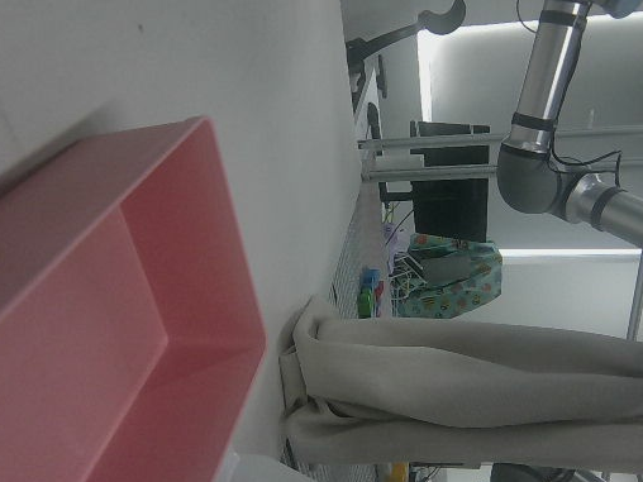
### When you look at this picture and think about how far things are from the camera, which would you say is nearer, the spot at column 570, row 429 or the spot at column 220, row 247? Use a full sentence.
Comparing how far the spot at column 570, row 429 and the spot at column 220, row 247 are from the camera, the nearer is the spot at column 220, row 247.

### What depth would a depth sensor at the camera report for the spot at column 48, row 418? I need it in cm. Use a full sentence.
Relative to the camera, the spot at column 48, row 418 sits at a depth of 42.0 cm.

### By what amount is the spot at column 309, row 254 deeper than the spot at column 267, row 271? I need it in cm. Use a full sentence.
The range offset of the spot at column 309, row 254 beyond the spot at column 267, row 271 is 23.4 cm.

